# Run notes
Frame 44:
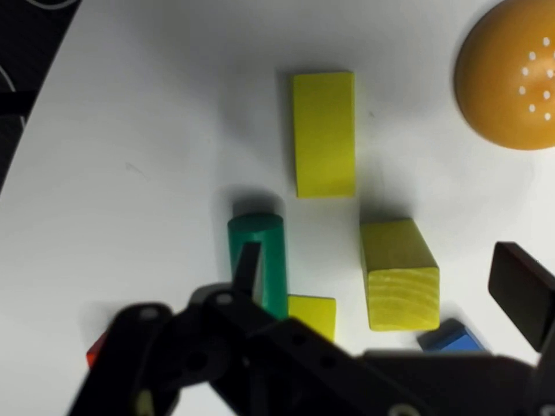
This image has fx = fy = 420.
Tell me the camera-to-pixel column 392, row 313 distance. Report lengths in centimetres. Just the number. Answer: 16.8
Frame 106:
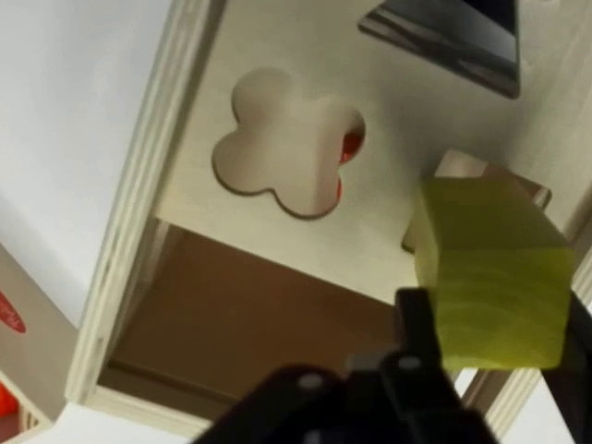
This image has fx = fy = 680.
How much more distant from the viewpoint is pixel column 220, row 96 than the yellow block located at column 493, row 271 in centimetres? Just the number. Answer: 5.8
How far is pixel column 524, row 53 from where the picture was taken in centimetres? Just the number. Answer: 18.3
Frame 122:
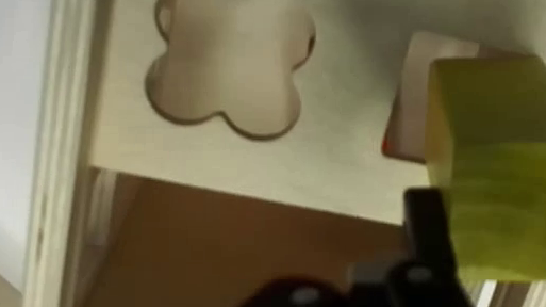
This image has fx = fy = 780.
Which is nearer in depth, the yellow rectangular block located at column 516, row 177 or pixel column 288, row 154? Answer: yellow rectangular block located at column 516, row 177
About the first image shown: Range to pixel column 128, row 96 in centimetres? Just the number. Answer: 21.4
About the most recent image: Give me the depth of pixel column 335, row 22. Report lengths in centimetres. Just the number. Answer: 19.1
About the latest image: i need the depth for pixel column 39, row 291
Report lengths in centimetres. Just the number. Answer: 21.8
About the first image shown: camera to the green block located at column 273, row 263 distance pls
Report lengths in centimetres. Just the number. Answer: 20.1
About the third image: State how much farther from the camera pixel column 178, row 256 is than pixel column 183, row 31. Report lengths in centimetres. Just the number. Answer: 8.1
